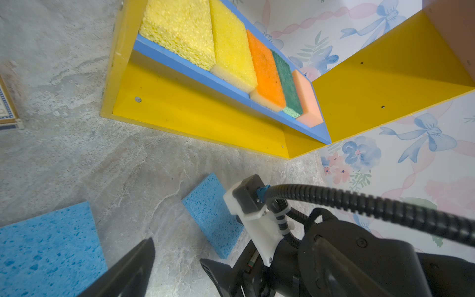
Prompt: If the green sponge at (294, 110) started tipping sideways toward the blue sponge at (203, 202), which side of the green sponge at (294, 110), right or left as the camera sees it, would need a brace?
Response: left

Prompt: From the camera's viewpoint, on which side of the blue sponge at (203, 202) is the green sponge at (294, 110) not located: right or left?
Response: left

